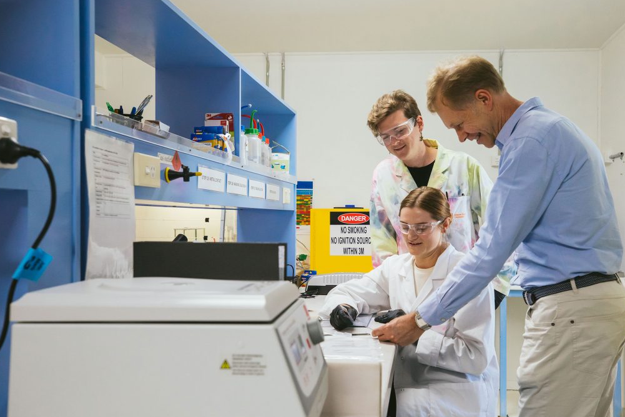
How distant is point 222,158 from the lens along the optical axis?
1.82 m

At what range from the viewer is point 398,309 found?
1886 millimetres

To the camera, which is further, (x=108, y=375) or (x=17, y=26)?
(x=17, y=26)

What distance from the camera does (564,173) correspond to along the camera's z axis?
1.37 m

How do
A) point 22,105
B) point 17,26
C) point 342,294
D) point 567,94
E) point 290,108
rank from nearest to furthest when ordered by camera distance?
1. point 22,105
2. point 17,26
3. point 342,294
4. point 290,108
5. point 567,94

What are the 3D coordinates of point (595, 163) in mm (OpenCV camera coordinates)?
(790, -126, 1398)

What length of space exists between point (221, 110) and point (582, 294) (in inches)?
58.7

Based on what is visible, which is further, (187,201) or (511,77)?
(511,77)

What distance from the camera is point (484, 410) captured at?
1701 millimetres

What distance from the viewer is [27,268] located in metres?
0.81

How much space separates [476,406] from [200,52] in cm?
160

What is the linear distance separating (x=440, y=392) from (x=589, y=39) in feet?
10.8

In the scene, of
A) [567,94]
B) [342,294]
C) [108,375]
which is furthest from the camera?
[567,94]

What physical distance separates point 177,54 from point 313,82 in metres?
2.48

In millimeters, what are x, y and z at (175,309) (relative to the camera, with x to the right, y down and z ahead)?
(-190, 140, 690)

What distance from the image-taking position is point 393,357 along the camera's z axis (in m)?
1.49

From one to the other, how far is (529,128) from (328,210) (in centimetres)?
197

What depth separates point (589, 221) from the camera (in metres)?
1.36

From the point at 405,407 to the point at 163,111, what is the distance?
1.55 meters

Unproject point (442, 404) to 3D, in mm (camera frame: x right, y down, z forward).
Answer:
(432, 648, 1656)

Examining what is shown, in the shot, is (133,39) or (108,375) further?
(133,39)

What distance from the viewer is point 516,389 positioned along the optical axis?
13.7 ft

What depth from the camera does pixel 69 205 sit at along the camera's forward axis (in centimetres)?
101
